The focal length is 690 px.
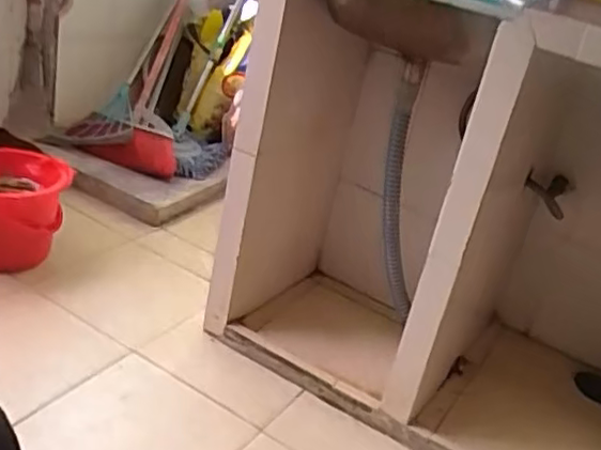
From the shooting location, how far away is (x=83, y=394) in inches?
50.37

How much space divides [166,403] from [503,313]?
80.1cm

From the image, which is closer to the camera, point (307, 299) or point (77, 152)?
point (307, 299)

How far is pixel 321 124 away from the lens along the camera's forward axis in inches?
59.17

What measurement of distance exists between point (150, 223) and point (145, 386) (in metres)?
0.66

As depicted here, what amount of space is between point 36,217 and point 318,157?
636mm

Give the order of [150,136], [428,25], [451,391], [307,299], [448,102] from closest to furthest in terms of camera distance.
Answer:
[428,25]
[448,102]
[451,391]
[307,299]
[150,136]

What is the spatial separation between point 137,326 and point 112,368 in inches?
5.43

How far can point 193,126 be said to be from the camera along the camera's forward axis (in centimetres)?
229.9

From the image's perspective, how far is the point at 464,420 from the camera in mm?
1299

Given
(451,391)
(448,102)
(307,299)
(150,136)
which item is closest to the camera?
(448,102)

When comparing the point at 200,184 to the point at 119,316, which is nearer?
the point at 119,316

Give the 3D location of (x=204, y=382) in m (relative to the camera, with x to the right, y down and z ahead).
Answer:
(-0.183, 0.301, 1.332)

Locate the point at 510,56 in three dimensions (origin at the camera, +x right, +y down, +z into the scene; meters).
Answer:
(0.293, -0.236, 0.953)

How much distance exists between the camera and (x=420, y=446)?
1.25 meters

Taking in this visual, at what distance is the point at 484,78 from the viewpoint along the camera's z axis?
980mm

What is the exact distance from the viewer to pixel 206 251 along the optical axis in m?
1.82

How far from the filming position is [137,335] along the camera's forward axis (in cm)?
142.3

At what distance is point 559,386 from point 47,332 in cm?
108.1

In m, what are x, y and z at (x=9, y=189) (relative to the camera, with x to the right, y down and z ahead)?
(-0.651, -0.079, 1.559)

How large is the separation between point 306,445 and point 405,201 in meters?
0.57

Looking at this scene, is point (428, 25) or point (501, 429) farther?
point (501, 429)

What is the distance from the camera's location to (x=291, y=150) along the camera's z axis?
5.165 feet
